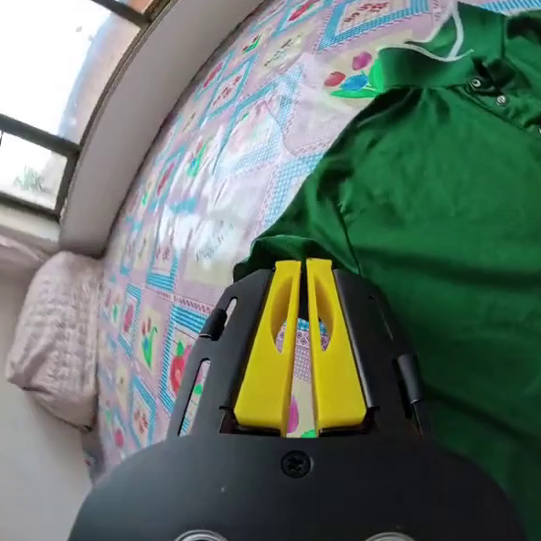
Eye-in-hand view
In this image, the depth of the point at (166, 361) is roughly 54.8 cm.
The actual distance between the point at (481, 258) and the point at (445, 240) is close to 3.3 cm.
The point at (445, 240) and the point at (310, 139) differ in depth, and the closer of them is the point at (445, 240).
